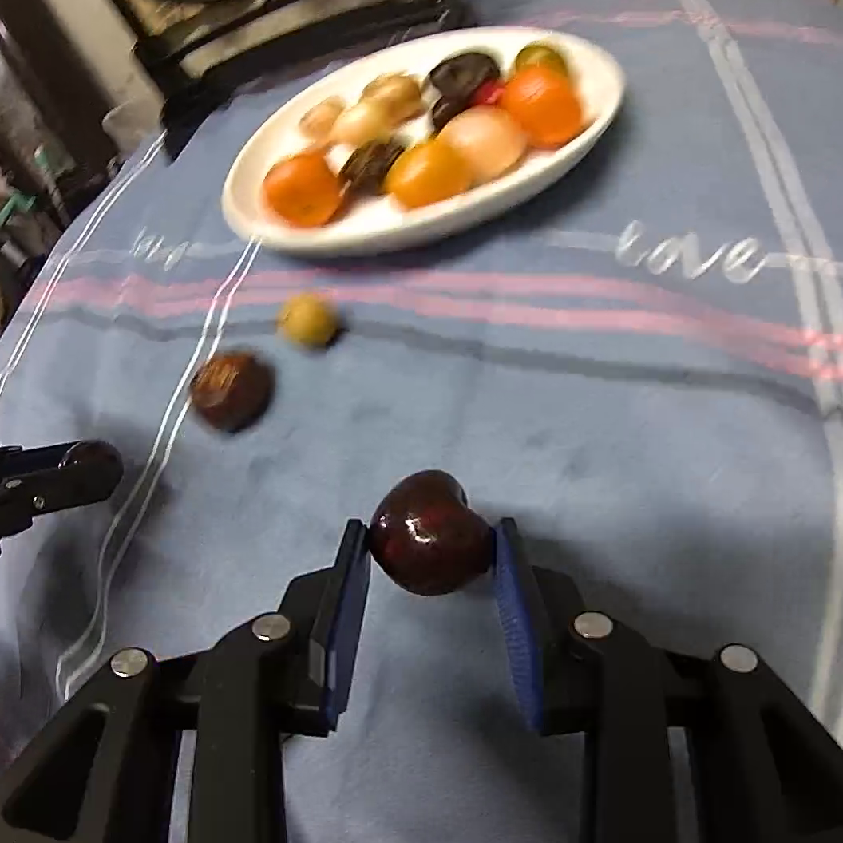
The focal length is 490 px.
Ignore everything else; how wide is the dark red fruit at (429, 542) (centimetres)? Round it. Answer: 3
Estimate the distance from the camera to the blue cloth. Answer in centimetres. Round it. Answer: 15
